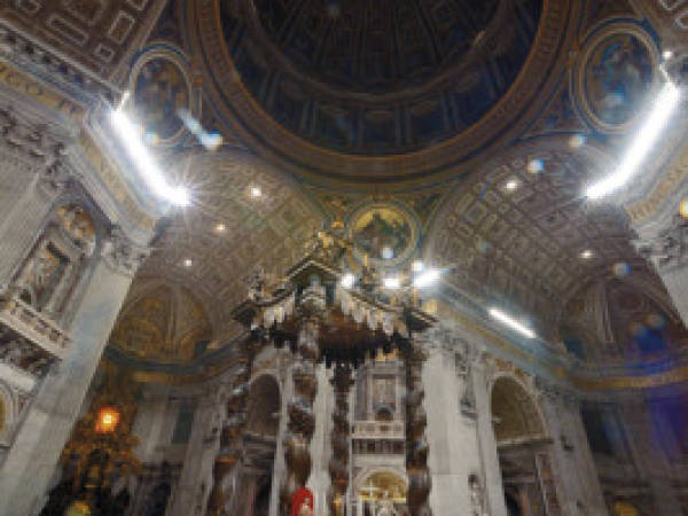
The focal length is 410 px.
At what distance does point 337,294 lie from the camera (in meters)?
6.64

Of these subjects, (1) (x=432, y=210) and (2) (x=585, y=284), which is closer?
(1) (x=432, y=210)

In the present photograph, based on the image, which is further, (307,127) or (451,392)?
(307,127)

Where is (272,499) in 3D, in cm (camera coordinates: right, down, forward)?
(-184, 620, 1055)

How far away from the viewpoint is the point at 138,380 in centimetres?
1742

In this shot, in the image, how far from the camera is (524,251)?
1596 centimetres

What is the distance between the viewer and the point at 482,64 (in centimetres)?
1374

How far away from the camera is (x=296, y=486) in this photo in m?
4.85

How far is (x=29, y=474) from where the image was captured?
700 cm

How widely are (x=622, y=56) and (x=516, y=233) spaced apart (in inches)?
264

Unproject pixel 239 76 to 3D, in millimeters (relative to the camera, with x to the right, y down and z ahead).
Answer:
(-3175, -5500, 12422)

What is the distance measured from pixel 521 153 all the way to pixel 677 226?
5.20 meters

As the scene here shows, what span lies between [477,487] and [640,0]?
11.9 metres

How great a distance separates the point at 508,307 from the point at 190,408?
13704mm

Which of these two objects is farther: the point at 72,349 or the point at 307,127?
the point at 307,127

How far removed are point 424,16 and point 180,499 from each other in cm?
1894

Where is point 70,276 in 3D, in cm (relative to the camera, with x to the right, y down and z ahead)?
(-588, 41, 882)

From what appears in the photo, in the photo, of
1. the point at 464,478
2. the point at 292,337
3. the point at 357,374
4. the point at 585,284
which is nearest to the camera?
the point at 292,337

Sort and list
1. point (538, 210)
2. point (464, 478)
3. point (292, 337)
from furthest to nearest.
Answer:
point (538, 210) > point (464, 478) > point (292, 337)

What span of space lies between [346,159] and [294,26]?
5.10 metres

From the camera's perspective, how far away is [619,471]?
1541 cm

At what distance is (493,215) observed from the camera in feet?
48.7

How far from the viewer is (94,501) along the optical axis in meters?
13.4
